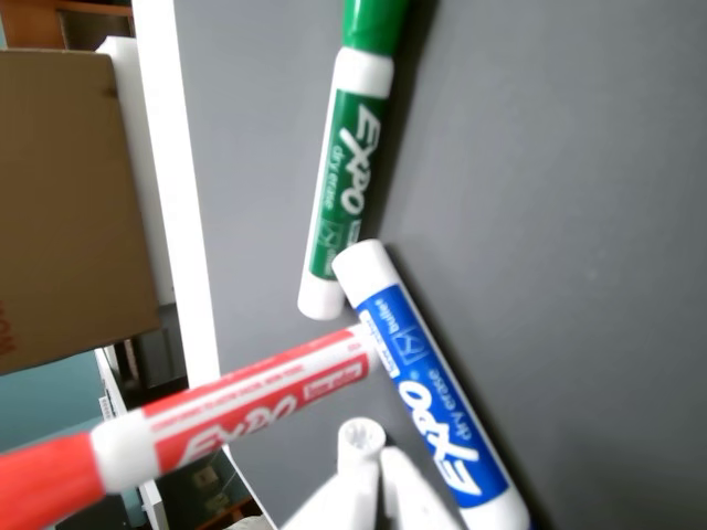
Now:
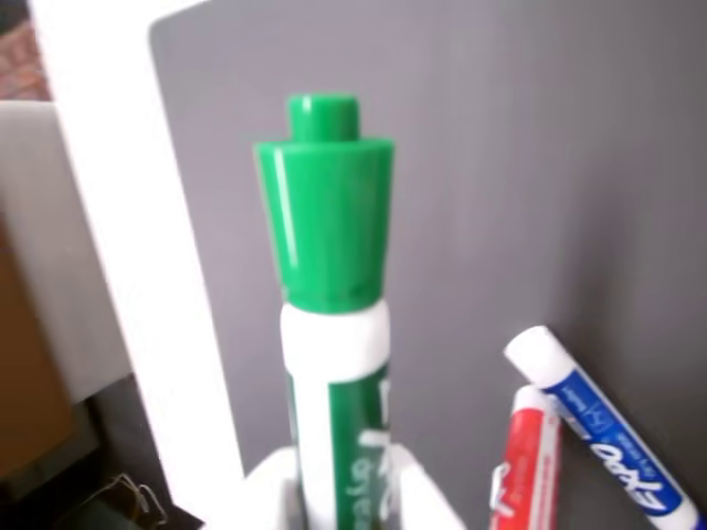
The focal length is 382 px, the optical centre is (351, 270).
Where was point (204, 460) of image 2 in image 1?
[201, 363]
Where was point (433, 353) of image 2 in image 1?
hidden
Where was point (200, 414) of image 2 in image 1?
[196, 319]
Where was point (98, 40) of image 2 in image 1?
out of view
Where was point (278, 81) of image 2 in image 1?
out of view
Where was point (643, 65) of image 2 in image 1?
out of view
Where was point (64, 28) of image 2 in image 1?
out of view
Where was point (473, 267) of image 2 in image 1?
hidden
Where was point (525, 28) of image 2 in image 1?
out of view
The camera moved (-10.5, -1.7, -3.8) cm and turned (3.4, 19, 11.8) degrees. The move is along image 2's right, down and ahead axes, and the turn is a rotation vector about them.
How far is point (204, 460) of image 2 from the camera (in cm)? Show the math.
Match in image 1: (201, 363)
Lens distortion: small
With the camera's turn undone = (201, 363) rotated by (-3.4, -19, -11.8) degrees = (54, 461)
Parallax in x = 54 - 204 = -150 px
Pixels from centre = 54 - 351 = -297 px
Depth = (focal length · move right - pixels from centre · move ahead) / parallax = (382 · (-10.5) - (-297) · (-3.8)) / (-150) = (-4011 - 1128.6) / (-150) = -5139.6 / (-150) = 34.3 cm
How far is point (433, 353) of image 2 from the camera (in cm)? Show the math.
Match in image 1: hidden, so can't triangulate
Estimated depth ≈ 18.4 cm
